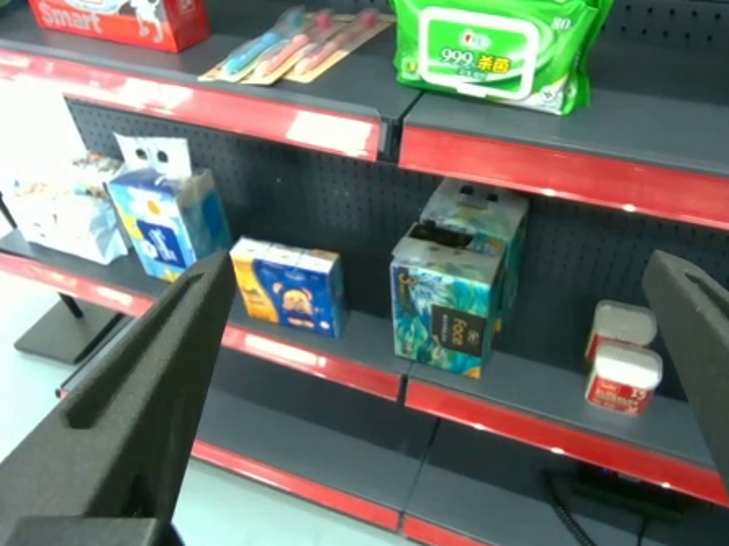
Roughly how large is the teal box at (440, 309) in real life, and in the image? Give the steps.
Actual span ≈ 19.5 cm
Endpoints: (431, 364), (453, 231)
Span in the image = √((453 - 431)² + (364 - 231)²) = 135 px
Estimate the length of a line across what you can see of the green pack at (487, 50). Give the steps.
Actual span ≈ 18.2 cm
Endpoints: (397, 50), (588, 50)
Span in the image = 588 - 397 = 191 px
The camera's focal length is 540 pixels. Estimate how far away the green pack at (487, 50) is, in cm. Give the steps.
Distance from the camera = focal length × actual span / span in the image = 540 × 18.2 / 191 = 51.5 cm
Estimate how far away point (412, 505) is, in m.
0.995
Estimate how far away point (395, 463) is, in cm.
105.6
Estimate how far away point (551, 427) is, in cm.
72.2
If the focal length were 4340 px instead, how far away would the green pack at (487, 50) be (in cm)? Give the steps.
Distance from the camera = focal length × actual span / span in the image = 4340 × 18.2 / 191 = 413.5 cm
